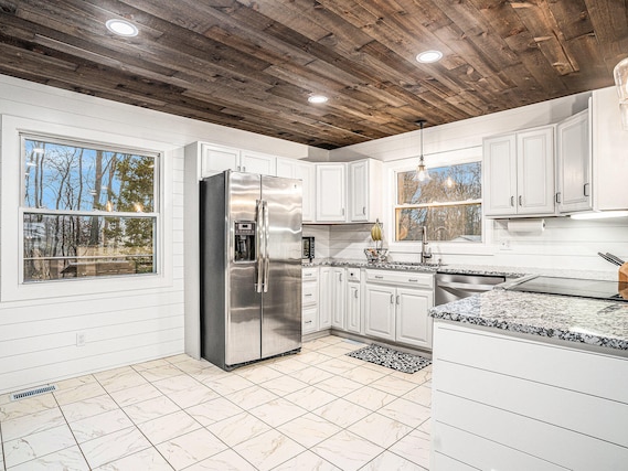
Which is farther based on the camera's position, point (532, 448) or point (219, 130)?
point (219, 130)

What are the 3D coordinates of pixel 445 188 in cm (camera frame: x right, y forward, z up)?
(156, 447, 56)

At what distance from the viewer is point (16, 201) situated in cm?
309

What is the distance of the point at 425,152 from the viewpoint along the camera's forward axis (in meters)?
4.59

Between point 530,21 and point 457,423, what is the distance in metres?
2.29

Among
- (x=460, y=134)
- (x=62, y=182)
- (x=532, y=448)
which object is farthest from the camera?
(x=460, y=134)

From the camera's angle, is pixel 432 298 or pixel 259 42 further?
pixel 432 298

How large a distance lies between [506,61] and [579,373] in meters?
2.36

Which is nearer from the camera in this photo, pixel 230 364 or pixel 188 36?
pixel 188 36

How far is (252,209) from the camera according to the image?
3.67 metres

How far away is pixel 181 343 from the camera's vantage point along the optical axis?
4049mm

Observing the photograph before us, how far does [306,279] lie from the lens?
14.8 feet

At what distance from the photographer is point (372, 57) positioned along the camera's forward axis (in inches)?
106

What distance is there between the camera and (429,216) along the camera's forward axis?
4.61m

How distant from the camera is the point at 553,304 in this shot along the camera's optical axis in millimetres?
1781

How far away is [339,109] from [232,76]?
1223mm

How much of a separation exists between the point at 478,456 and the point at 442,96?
297 centimetres

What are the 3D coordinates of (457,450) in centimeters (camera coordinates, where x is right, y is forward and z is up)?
(61, 159, -91)

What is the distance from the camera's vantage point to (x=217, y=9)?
6.98ft

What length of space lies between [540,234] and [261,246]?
2.72m

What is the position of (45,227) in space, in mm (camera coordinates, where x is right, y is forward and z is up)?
(-2343, 3303, 67)

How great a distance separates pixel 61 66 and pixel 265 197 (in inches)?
75.5

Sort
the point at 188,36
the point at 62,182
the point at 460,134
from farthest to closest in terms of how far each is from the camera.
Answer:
the point at 460,134 → the point at 62,182 → the point at 188,36
